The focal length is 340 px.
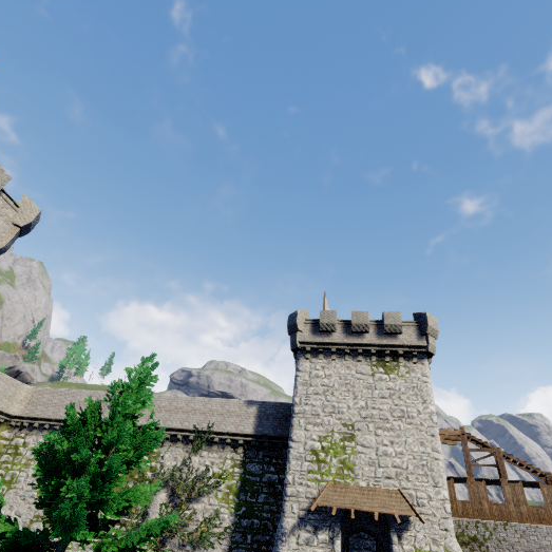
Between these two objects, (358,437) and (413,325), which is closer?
(358,437)

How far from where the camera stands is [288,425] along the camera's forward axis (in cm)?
2568

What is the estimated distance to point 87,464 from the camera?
6.83 metres

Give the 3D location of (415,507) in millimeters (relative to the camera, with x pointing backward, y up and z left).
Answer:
(-19187, -13620, -8225)

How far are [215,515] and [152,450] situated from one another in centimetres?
1876

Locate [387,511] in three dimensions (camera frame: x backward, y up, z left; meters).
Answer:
(-18.69, -13.45, -6.42)

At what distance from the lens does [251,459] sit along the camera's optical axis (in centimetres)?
2511

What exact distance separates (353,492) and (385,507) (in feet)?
6.48

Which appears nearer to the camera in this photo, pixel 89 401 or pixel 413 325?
pixel 89 401

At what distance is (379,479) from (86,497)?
1916 centimetres

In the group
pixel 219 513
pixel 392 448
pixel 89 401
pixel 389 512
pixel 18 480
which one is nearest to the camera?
pixel 89 401

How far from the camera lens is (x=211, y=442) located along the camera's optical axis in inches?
1039

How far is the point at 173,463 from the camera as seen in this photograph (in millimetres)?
25901

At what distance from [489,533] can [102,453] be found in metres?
22.9

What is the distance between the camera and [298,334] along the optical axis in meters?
27.1

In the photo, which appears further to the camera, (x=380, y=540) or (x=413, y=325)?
(x=413, y=325)

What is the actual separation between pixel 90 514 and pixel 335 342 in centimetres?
1985

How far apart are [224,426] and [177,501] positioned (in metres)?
5.66

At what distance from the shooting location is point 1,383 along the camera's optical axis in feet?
96.3

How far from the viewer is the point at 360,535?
25.0 m

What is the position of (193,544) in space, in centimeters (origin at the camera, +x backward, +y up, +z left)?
(-2251, -1791, 536)

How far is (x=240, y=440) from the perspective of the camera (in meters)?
25.7

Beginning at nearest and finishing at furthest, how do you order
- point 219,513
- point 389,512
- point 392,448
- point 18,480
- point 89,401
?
point 89,401, point 389,512, point 392,448, point 219,513, point 18,480
